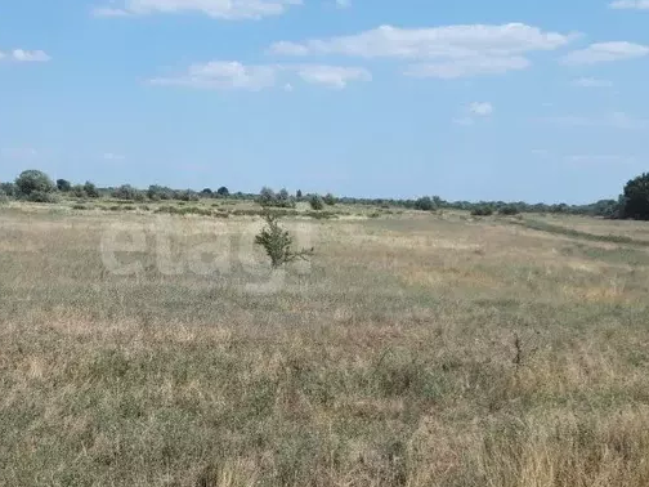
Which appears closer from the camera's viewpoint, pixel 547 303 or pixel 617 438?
pixel 617 438

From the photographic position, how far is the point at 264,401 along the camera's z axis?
31.9 feet

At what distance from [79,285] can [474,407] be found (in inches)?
494

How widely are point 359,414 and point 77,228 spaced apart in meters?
39.5

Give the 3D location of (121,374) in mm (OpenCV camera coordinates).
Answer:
(-2812, 1821, 10527)

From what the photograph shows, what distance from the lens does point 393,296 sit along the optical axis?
69.2 feet

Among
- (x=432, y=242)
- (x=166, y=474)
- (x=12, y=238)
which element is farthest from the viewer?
(x=432, y=242)

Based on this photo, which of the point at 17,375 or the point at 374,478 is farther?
the point at 17,375

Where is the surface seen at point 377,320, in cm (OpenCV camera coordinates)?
(106, 158, 1643)

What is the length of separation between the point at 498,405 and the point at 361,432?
2.47 metres

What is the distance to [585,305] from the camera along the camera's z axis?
21522 mm

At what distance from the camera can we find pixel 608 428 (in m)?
8.25

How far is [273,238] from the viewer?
2718 cm

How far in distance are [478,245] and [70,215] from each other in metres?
34.2

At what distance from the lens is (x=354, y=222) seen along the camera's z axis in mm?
80022

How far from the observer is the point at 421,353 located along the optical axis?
13.1m

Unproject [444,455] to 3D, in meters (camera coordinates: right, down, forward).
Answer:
(1.11, 2.00, 7.61)

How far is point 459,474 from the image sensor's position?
6990mm

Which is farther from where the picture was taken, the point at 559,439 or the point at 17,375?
the point at 17,375

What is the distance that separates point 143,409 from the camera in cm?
894

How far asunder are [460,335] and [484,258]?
77.2ft

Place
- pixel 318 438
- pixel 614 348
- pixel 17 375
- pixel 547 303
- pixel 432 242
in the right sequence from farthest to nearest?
pixel 432 242, pixel 547 303, pixel 614 348, pixel 17 375, pixel 318 438

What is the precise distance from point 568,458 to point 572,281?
22179 millimetres
